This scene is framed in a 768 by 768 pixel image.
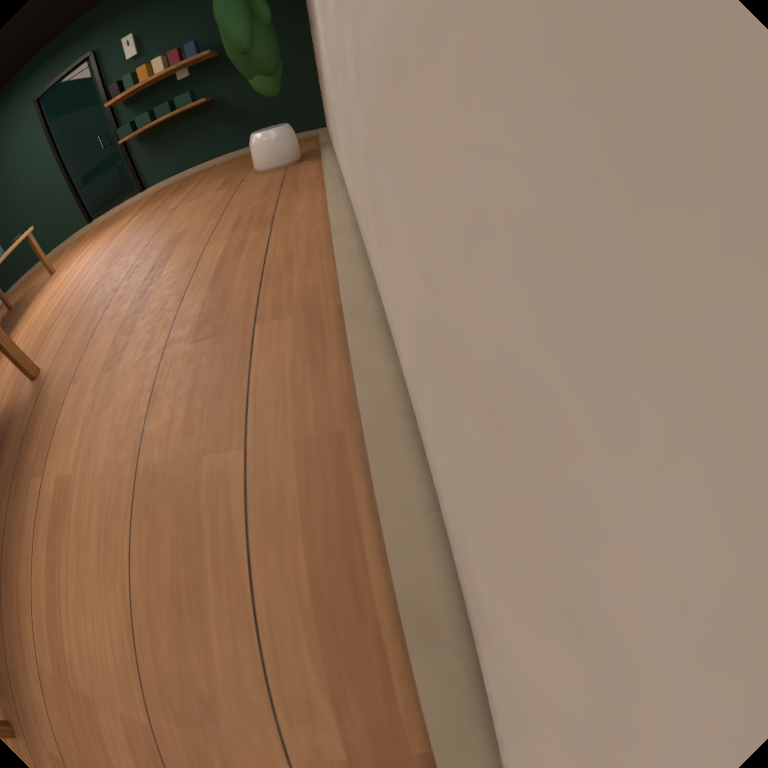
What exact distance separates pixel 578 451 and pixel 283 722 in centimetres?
81.5

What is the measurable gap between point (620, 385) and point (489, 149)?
0.131m

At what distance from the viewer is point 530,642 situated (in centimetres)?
18.0

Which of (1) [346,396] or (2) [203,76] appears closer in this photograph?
(1) [346,396]

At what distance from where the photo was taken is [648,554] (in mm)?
73

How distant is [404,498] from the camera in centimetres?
59.1

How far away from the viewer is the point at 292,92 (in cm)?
264.5

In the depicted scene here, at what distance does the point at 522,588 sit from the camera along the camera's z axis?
19.8 centimetres

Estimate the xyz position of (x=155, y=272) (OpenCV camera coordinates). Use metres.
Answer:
(-1.357, -0.662, 1.445)

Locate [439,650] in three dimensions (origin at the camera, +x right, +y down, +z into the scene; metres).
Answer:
(0.099, 0.475, 0.415)

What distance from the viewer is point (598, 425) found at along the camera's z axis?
103 mm

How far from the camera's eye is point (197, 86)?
2.165 metres

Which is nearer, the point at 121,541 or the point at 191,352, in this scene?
the point at 121,541

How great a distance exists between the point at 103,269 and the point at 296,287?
2.107 metres

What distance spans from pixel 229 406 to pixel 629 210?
3.163 feet

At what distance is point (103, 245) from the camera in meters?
2.147

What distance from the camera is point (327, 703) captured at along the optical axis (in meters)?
0.410

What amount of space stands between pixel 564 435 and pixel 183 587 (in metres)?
0.875

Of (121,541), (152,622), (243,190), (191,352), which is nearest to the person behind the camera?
(152,622)

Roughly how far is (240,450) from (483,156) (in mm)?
834

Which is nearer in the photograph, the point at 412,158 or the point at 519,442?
the point at 519,442

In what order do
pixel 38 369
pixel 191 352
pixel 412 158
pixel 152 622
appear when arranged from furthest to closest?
1. pixel 38 369
2. pixel 191 352
3. pixel 152 622
4. pixel 412 158

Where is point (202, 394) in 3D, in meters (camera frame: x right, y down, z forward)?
(-0.581, 0.034, 0.893)
